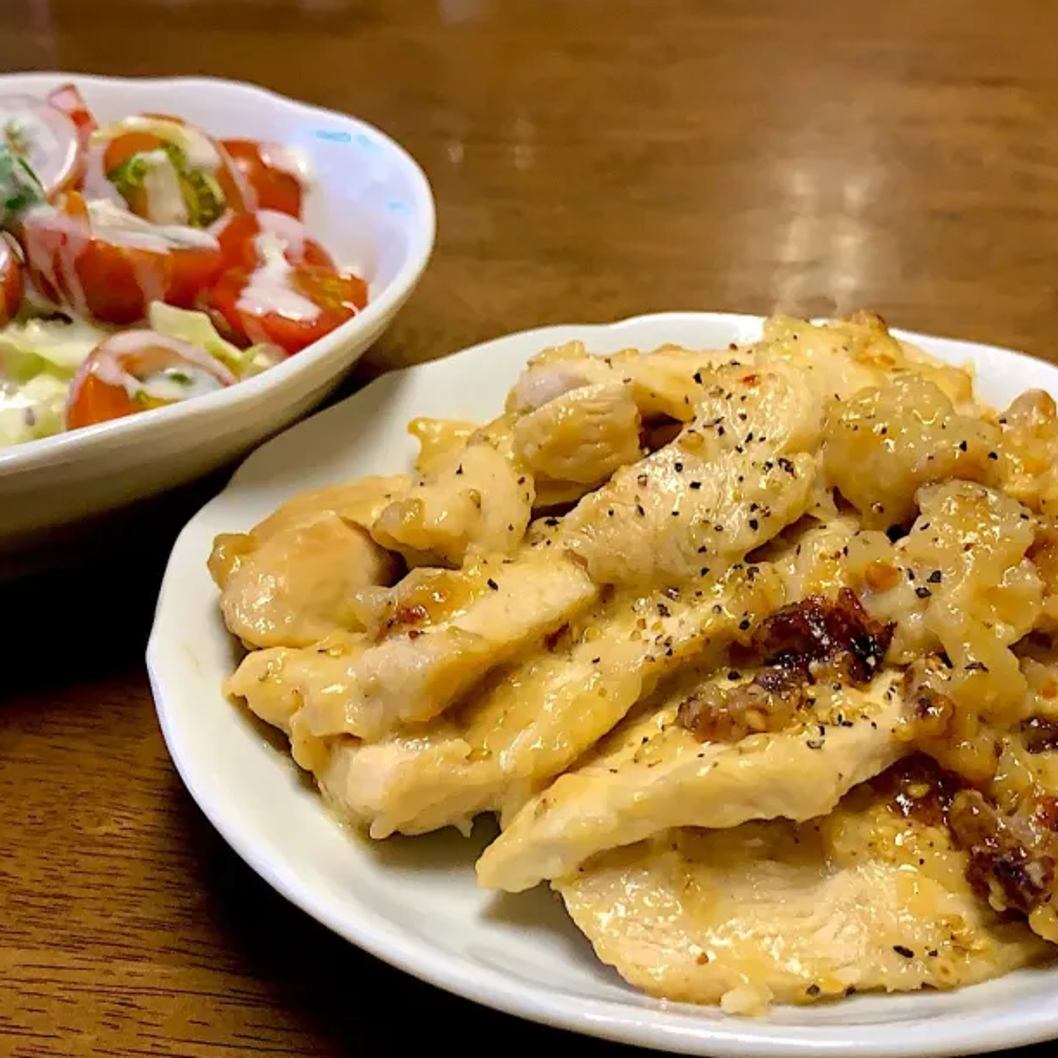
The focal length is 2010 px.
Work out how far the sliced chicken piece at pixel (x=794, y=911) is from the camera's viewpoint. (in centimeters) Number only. 29.2
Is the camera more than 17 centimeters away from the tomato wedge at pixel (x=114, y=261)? Yes.
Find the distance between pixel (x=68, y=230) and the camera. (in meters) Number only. 0.383
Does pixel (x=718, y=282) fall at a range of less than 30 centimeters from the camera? No.
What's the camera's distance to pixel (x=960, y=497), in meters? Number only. 0.311
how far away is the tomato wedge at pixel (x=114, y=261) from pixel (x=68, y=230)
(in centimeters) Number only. 1.0
